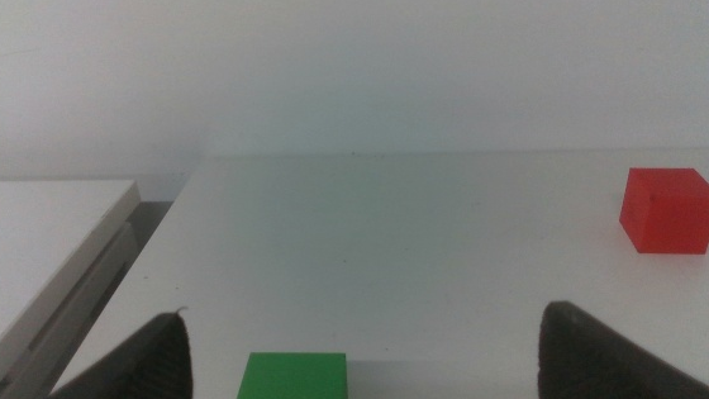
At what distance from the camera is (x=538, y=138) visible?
0.64 meters

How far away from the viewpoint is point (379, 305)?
0.41m

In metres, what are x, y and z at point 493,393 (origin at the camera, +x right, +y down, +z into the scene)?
(0.081, 0.113, 0.334)

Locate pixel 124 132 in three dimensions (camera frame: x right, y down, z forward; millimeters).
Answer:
(-259, -76, 648)

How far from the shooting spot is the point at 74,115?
2.102 feet

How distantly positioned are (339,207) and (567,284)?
216 mm

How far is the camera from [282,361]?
0.954 feet

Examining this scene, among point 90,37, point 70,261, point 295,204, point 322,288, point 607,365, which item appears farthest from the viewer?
point 90,37

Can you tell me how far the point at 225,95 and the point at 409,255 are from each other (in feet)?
0.95

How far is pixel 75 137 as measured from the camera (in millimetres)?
653

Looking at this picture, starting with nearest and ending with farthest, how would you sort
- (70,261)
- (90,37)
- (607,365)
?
(607,365) → (70,261) → (90,37)

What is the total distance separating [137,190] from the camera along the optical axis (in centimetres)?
60.0

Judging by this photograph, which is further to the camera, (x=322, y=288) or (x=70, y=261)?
(x=70, y=261)

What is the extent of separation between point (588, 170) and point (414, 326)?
0.30 metres

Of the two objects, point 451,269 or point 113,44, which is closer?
point 451,269

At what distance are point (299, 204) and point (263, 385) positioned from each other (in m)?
0.29

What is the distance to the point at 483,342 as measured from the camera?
371 millimetres

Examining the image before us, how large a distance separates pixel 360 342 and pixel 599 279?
0.615 ft

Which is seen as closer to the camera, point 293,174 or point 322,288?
point 322,288

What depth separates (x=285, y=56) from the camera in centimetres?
60.2

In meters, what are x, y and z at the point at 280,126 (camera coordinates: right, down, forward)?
(-0.083, -0.082, 0.639)

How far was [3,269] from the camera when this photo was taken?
1.506 ft

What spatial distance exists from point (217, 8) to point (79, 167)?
257 mm
